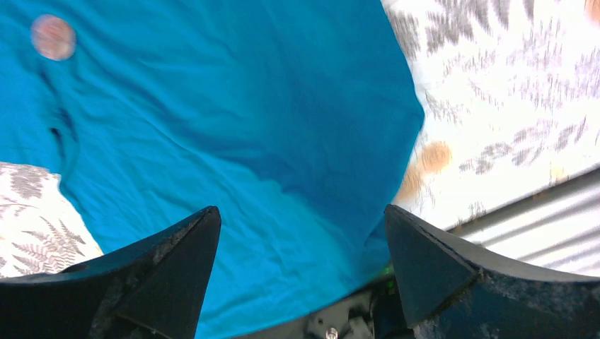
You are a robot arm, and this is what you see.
**Straight-line distance, the spot at pixel (14, 51) to the spot at pixel (409, 224)? Give it in cm. Answer in a sentence.**
The distance separating the spot at pixel (14, 51) and the spot at pixel (409, 224) is roughly 44.7 cm.

**Estimate the camera's range to the spot at pixel (178, 63). Give it in cm. Answer in a sentence.**
The range from the camera to the spot at pixel (178, 63) is 30.5 cm.

**Not the pixel distance, the real one: how far is the spot at pixel (278, 193) from the spot at pixel (243, 138)? Give it in cm. Answer in a sentence.**
Between the spot at pixel (278, 193) and the spot at pixel (243, 138), the distance is 6.7 cm.

